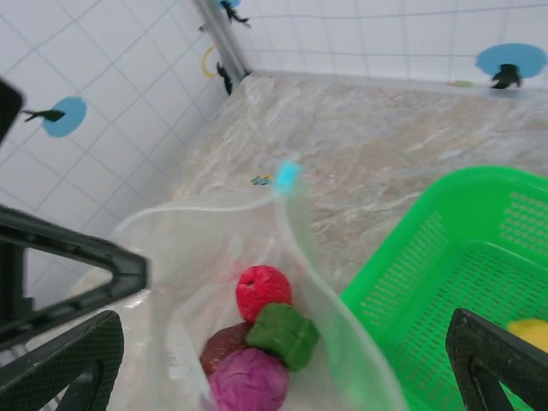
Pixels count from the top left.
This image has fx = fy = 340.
the green basket seen at (468, 247) ahead of fingertips along the tool axis ... 10 inches
required lateral move for the green basket seen at (468, 247) ... right
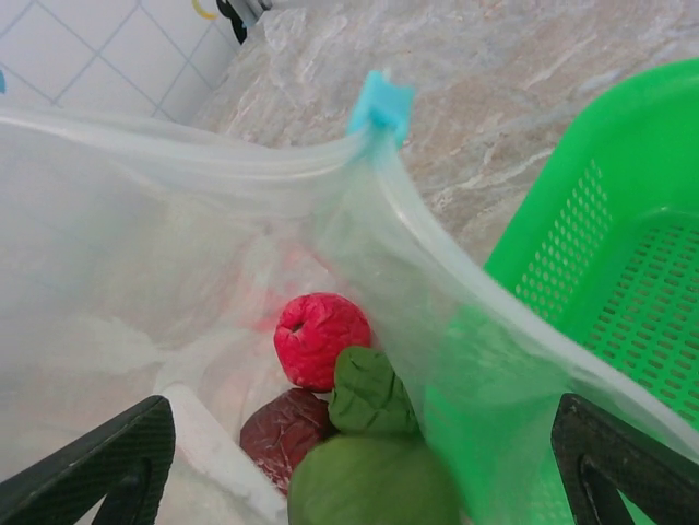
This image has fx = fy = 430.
the green basket seen at (597, 248) ahead of fingertips along the tool axis ... 8 inches
required lateral move for the green basket seen at (597, 248) ... right
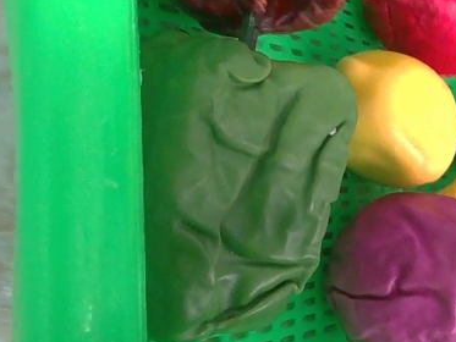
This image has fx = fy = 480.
required lateral move for the food seen at (422, 265) ... right
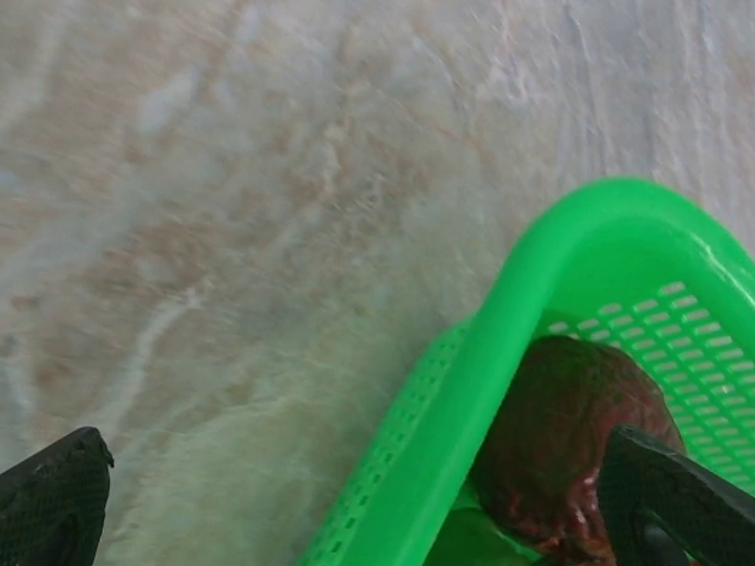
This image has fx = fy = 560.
required lateral move for the green basket seen at (626, 268) ... right
